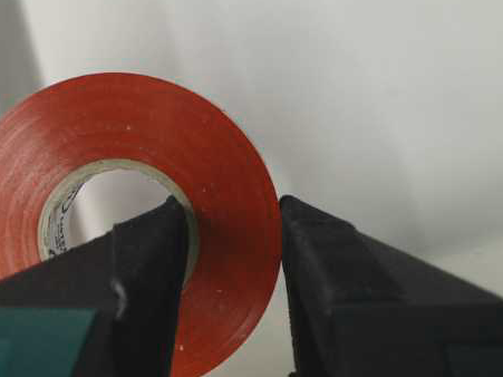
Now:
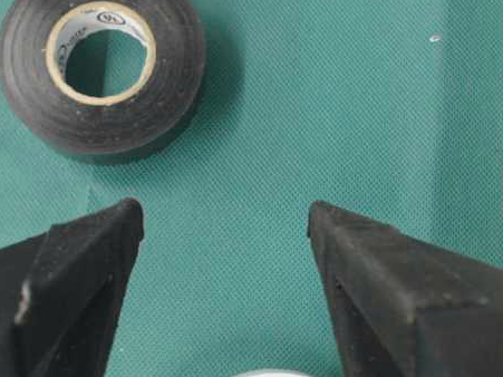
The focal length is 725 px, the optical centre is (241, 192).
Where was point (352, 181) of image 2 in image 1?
out of view
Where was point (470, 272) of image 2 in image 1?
on the gripper
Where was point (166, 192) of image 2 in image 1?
out of view
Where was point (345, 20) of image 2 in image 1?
out of view
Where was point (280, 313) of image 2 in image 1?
out of view
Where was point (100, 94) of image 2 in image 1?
out of view
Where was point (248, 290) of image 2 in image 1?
out of view
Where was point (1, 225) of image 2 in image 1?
out of view
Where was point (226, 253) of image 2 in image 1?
out of view
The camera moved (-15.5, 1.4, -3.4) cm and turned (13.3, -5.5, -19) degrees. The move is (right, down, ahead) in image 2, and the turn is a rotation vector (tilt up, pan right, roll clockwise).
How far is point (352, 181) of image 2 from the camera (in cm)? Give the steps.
In image 1: out of view, so can't triangulate
Depth by eye ≈ 25.6 cm
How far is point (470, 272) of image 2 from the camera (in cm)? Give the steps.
In image 1: it moves with the camera, so can't triangulate
Depth by eye ≈ 10.5 cm
